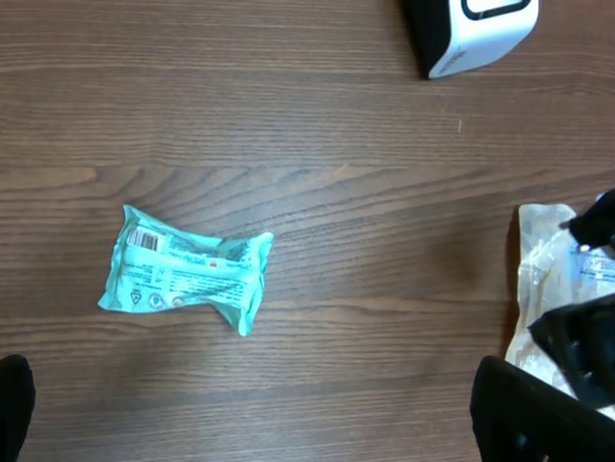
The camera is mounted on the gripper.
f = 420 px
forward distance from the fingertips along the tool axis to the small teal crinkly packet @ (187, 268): 8 in.
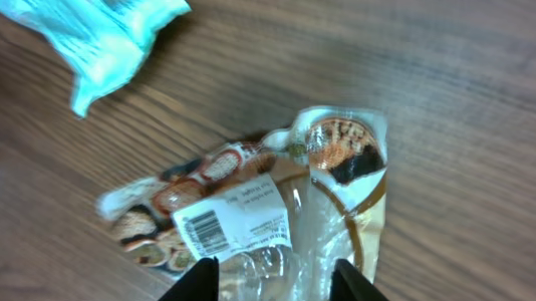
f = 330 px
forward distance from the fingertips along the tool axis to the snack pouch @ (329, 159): 3 in.
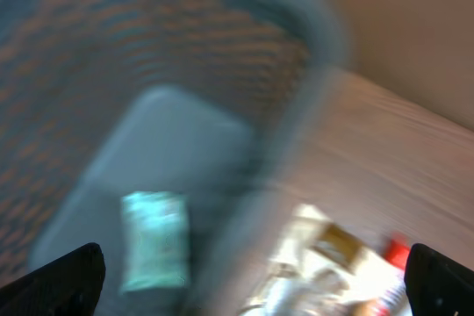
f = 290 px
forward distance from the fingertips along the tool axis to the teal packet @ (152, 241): 10 in.
